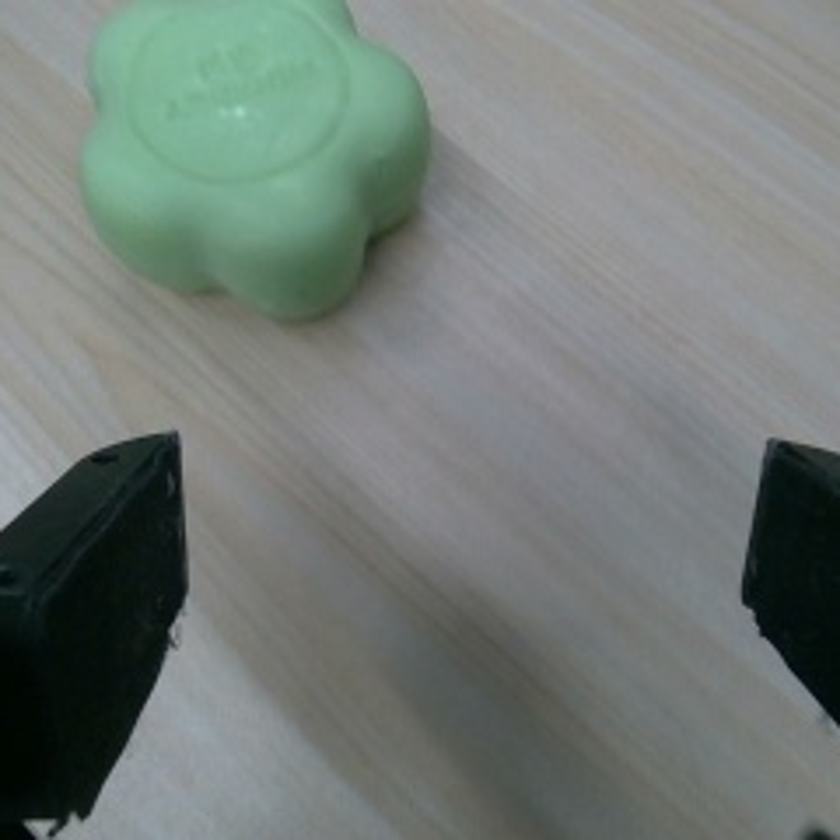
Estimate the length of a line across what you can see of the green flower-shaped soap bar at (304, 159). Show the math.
Physical size ≈ 6.0 cm
Opposite edges: (85, 159), (425, 159)
Apparent size = 425 − 85 = 340 px
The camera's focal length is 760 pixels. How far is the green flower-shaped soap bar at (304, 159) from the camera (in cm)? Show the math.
Distance = focal length × physical size ÷ apparent size = 760 × 6.0 ÷ 340 = 13.4 cm
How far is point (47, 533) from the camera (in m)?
0.070
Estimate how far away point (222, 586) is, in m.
0.145
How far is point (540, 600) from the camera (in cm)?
14.6
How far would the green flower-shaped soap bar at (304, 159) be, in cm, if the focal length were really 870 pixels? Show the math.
Distance = focal length × physical size ÷ apparent size = 870 × 6.0 ÷ 340 = 15.4 cm
